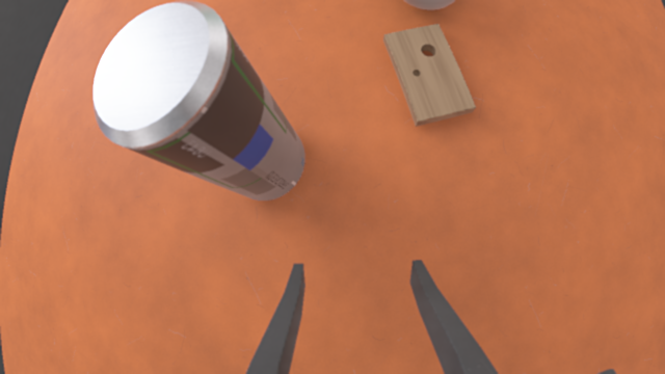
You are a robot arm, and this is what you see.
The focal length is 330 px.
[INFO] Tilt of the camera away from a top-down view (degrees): 11°
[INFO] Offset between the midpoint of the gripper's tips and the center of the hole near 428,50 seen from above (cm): 15.1 cm
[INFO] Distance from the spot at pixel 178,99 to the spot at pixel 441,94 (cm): 17.0 cm
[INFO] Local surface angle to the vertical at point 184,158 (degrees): 0°
